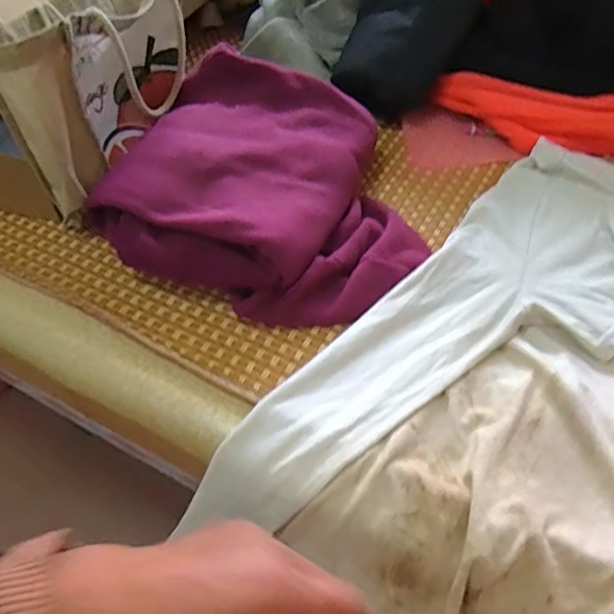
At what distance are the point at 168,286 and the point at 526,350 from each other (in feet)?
1.13

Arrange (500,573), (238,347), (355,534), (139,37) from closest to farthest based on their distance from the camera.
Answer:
(500,573)
(355,534)
(238,347)
(139,37)

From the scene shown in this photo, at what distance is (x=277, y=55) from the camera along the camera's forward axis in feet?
2.49

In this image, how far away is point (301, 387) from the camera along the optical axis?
45.8 cm

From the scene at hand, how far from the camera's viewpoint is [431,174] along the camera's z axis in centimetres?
65.9

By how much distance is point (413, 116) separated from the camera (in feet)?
2.35

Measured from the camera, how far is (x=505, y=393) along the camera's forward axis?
459mm

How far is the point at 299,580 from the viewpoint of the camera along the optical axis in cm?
30.3

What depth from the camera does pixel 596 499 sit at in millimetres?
398

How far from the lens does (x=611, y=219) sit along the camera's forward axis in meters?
0.57

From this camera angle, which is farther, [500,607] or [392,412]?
[392,412]

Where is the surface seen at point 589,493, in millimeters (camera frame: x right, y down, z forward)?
(205, 136, 401)

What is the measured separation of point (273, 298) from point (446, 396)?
6.94 inches

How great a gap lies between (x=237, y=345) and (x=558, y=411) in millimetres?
277

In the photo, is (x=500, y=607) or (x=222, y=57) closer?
(x=500, y=607)

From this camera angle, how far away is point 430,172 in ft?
2.17

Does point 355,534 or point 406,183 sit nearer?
point 355,534

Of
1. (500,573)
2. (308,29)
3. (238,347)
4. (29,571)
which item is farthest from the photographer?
(308,29)

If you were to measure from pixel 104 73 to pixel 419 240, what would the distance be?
0.38 metres

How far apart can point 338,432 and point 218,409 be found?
0.10 m

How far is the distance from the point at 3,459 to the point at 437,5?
1.19 meters

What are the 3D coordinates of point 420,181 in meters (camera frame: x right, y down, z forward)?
(0.135, -0.148, 0.652)

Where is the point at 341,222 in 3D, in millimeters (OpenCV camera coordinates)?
(35, -86, 561)
